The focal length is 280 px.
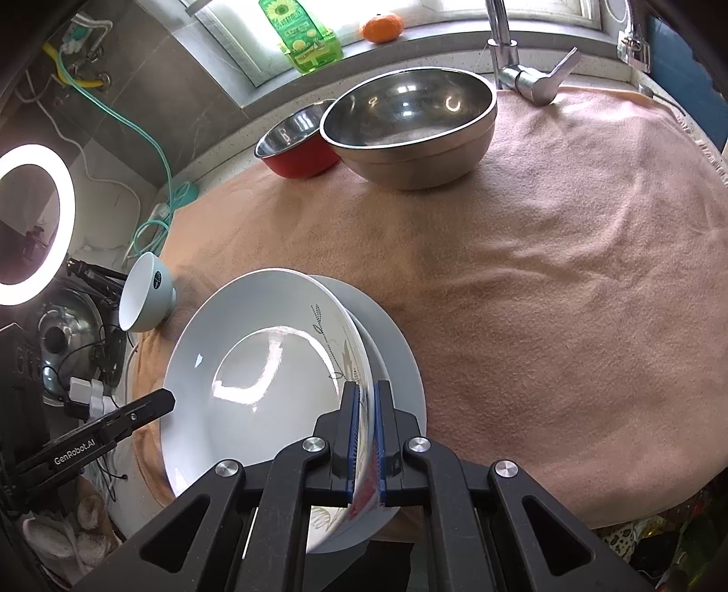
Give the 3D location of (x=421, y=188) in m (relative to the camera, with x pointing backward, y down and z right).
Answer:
(-0.200, -0.100, 0.043)

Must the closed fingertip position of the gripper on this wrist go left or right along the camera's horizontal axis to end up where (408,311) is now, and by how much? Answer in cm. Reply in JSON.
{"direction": "right", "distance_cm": 2.8}

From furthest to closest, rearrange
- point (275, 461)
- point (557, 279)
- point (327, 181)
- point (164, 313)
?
point (164, 313) → point (327, 181) → point (557, 279) → point (275, 461)

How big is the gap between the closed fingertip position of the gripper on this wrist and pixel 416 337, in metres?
0.066

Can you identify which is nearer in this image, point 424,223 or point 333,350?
point 333,350

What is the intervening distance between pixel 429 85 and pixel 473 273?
0.603 ft

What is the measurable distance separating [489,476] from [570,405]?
0.113 meters

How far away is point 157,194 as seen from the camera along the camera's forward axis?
0.545 metres

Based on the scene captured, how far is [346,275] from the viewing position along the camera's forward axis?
0.223m

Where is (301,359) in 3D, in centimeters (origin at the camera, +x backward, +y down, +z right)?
(-17.0, 2.7, -4.0)

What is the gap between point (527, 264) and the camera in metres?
0.170

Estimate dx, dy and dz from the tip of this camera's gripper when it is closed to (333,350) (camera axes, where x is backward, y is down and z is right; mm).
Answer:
(-28, -18, -19)

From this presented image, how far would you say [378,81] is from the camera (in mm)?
203

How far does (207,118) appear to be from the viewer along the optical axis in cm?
39.6

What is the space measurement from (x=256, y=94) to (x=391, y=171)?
0.471 metres

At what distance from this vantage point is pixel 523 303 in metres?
0.164

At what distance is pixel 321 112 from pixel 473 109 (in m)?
0.187

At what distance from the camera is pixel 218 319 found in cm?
19.2

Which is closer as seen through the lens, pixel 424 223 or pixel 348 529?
pixel 348 529

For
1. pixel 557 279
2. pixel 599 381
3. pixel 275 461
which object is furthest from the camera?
pixel 557 279

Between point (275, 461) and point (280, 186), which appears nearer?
point (275, 461)

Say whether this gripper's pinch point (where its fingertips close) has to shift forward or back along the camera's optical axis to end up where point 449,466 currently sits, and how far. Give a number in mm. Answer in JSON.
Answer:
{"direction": "back", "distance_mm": 62}

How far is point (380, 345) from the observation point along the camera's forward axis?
6.49 inches

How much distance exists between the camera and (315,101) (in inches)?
15.31

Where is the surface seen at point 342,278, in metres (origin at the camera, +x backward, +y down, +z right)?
(-0.224, -0.031, -0.018)

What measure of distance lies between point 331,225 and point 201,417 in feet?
0.647

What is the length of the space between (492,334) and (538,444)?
0.076 meters
